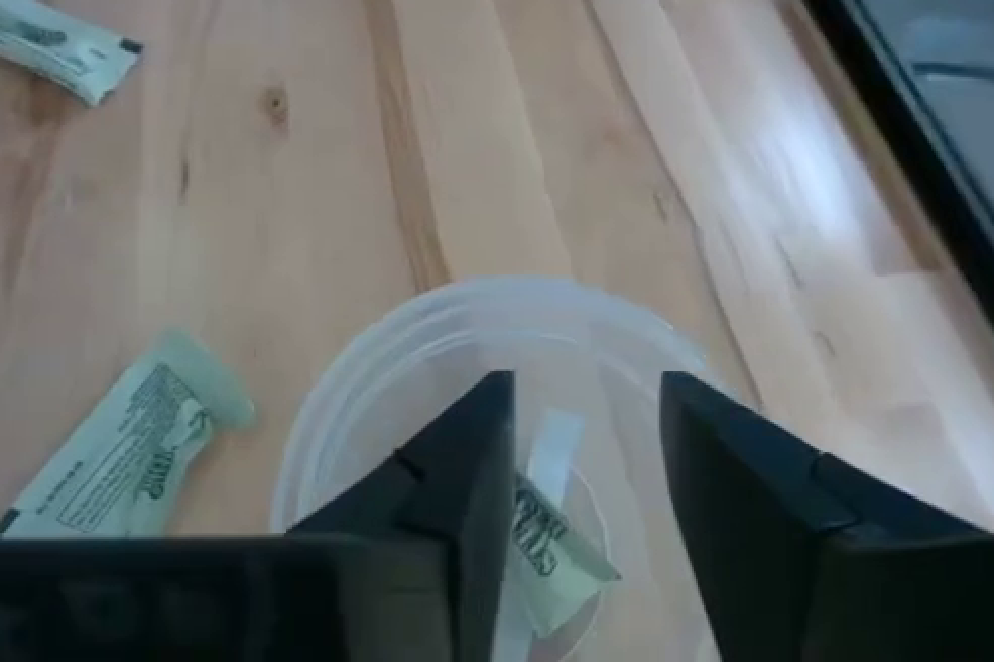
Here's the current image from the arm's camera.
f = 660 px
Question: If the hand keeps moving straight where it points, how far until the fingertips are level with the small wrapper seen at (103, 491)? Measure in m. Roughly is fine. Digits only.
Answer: 0.03

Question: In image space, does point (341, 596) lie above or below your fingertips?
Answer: below

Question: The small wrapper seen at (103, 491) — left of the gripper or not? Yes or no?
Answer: yes

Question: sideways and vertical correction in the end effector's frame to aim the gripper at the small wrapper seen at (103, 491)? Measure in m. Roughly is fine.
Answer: 0.11 left / 0.04 down

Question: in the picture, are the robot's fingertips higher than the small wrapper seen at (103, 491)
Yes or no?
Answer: yes

